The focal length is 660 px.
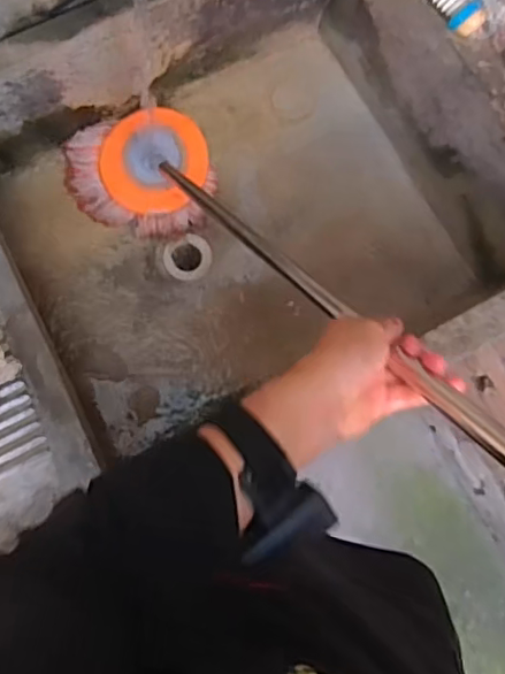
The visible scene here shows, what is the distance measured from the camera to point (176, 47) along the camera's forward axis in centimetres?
80.2

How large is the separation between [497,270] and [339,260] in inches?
7.53

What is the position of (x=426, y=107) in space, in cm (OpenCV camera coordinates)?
(21.0, -29.2, 84.4)

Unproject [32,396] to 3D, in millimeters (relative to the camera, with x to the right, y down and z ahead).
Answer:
(-221, 57, 638)

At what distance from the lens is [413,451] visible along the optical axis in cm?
143.3

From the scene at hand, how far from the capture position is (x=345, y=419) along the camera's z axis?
0.448 meters

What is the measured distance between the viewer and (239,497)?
0.408 m

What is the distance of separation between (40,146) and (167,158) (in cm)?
17.4

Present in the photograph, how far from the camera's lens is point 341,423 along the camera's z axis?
17.53 inches

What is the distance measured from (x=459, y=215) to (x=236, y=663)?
0.700 m

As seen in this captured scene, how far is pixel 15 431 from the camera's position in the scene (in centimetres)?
63.5

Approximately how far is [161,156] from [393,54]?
12.56 inches

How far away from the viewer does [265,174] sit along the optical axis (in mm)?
924

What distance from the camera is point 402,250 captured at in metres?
0.942

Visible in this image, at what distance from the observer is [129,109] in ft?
2.817

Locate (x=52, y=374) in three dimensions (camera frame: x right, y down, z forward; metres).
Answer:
(-0.204, 0.035, 0.646)

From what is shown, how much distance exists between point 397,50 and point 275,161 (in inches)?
8.28

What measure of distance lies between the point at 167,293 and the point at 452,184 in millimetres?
396
